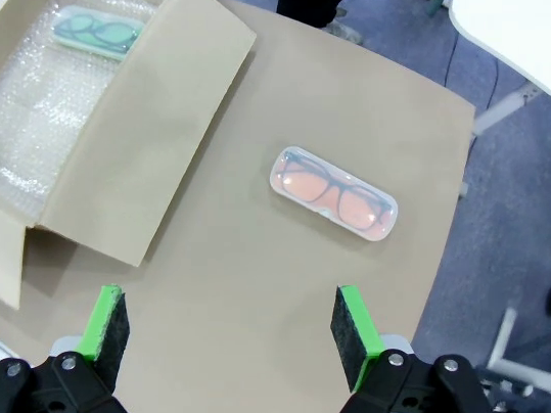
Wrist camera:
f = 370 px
Q1. How far is point column 514, row 153 from where the picture was taken in cm? Reply in plain English.
A1. Depth: 151.3 cm.

Q2. Tell me the distance from the viewpoint to point column 498, row 80. (Unit: cm) Reply in plain English.
A2. It's about 157.5 cm away.

Q3. What's the range from the camera to point column 125, row 42 in cm? Reply in plain English.
A3. The camera is 44.2 cm from point column 125, row 42.

